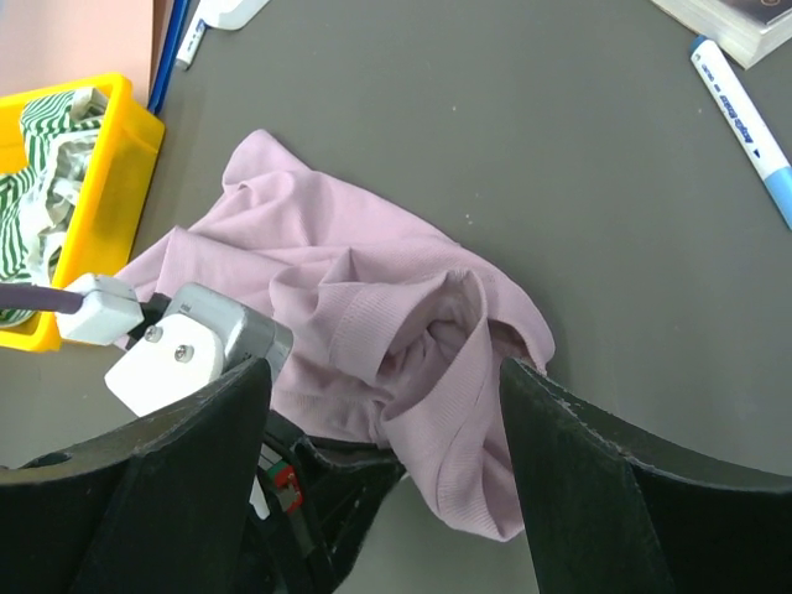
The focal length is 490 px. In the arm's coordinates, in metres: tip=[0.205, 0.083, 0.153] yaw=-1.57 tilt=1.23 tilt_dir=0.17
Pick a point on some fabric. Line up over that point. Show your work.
Fabric: pixel (405, 324)
Spot straight below the gripper: (469, 400)
Error right in the image ≈ -0.029 m
Error up in the image ≈ 0.038 m
Image right, in the arm's axes = (cos(yaw), sin(yaw)) = (cos(-1.57), sin(-1.57)) = (0.001, -1.000)
Image up, in the arm's axes = (-sin(yaw), cos(yaw)) = (1.000, 0.001)
Move = error right × image right + error up × image up = -0.029 × (0.001, -1.000) + 0.038 × (1.000, 0.001) = (0.038, 0.029) m
New position = tip + move = (0.205, 0.083) + (0.038, 0.029) = (0.243, 0.112) m
Distance to move = √(0.038² + 0.029²) = 0.048 m
Lined up before moving (within 0.02 m)? 0.048 ≥ 0.02, so no
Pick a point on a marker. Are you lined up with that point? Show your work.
Marker: pixel (727, 92)
Spot straight below the gripper: (469, 400)
Error right in the image ≈ 0.139 m
Error up in the image ≈ 0.162 m
Image right, in the arm's axes = (cos(yaw), sin(yaw)) = (cos(-1.57), sin(-1.57)) = (0.001, -1.000)
Image up, in the arm's axes = (-sin(yaw), cos(yaw)) = (1.000, 0.001)
Move = error right × image right + error up × image up = 0.139 × (0.001, -1.000) + 0.162 × (1.000, 0.001) = (0.162, -0.139) m
New position = tip + move = (0.205, 0.083) + (0.162, -0.139) = (0.367, -0.056) m
Distance to move = √(0.162² + (-0.139)²) = 0.213 m
Lined up (within 0.02 m)? 0.213 ≥ 0.02, so no
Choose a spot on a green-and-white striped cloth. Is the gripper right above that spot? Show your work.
Green-and-white striped cloth: pixel (58, 124)
Spot straight below the gripper: (469, 400)
Error right in the image ≈ -0.350 m
Error up in the image ≈ 0.249 m
Image right, in the arm's axes = (cos(yaw), sin(yaw)) = (cos(-1.57), sin(-1.57)) = (0.001, -1.000)
Image up, in the arm's axes = (-sin(yaw), cos(yaw)) = (1.000, 0.001)
Move = error right × image right + error up × image up = -0.350 × (0.001, -1.000) + 0.249 × (1.000, 0.001) = (0.249, 0.350) m
New position = tip + move = (0.205, 0.083) + (0.249, 0.350) = (0.454, 0.433) m
Distance to move = √(0.249² + 0.350²) = 0.430 m
Lined up (within 0.02 m)? 0.430 ≥ 0.02, so no
